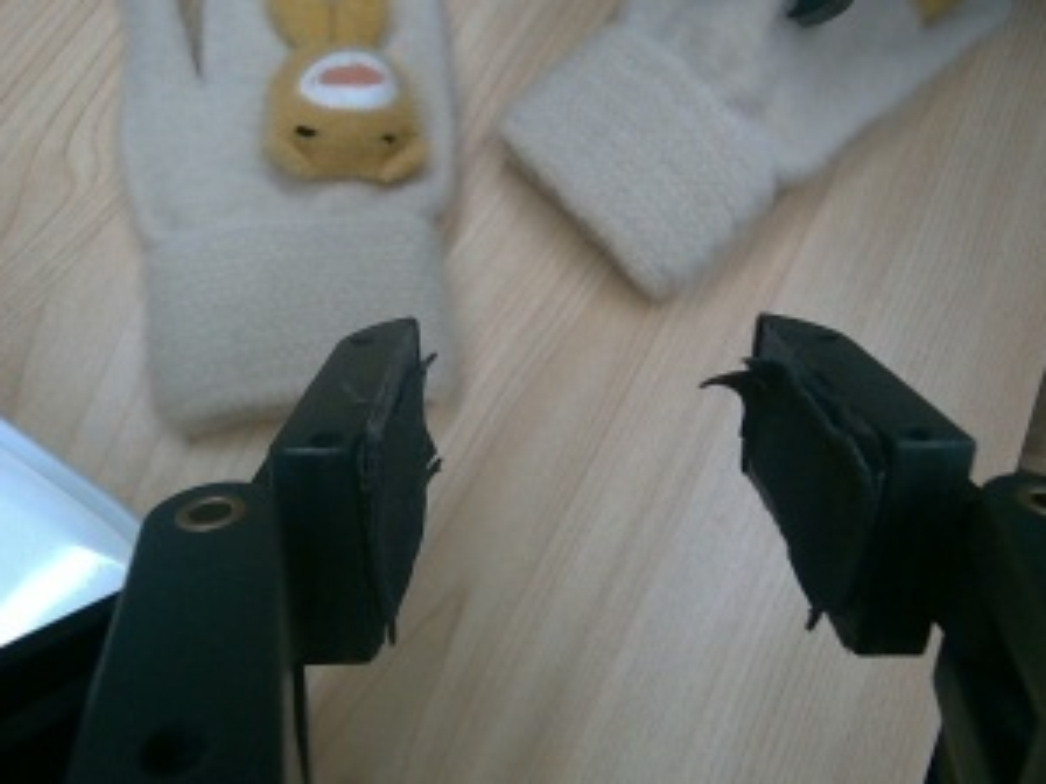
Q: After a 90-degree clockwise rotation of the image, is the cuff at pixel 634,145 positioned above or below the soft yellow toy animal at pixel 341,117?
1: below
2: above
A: 1: below
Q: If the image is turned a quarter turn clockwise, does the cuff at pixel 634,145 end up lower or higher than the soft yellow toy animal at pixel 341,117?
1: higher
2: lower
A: 2: lower
